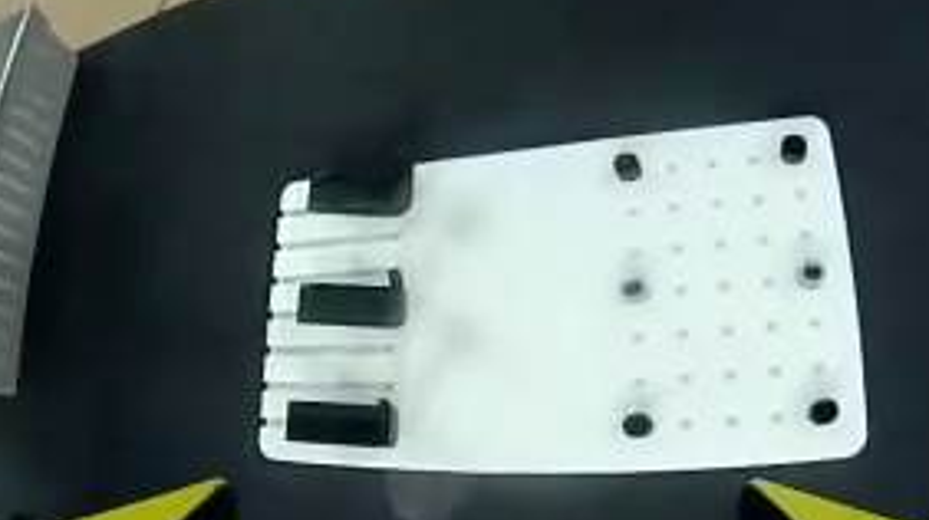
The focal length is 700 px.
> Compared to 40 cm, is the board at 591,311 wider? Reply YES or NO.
NO
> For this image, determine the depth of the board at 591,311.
About 31.5 cm
